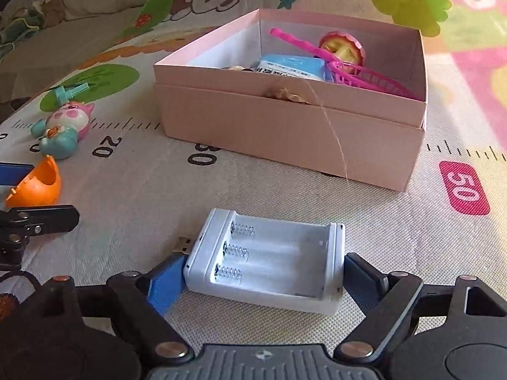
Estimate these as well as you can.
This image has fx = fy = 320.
Which way could the pink comb at 352,66 slide in the image and risk hitting the white battery charger at 268,262, left or right?
Left.
A caption banner slides in from one edge of the photo. From which edge, top or bottom, must it come to cover the pink comb at 352,66 before the white battery charger at 268,262?
Top.
When a scanner sweeps this picture from top to bottom, does it reach the pink comb at 352,66 later than the white battery charger at 268,262?
No.
Taking error as where the robot ended minus where it should be, in image x increasing rightward: if it should be at the white battery charger at 268,262 but ended at the pink comb at 352,66, is the error negative or positive?
Positive.
